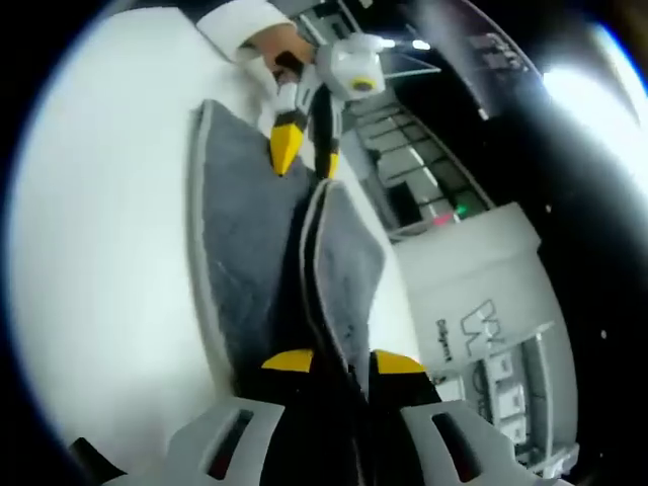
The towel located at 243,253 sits 12.6 cm from the camera.
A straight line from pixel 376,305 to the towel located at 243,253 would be 30.9 cm long.
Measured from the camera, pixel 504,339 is 179.8 cm away.
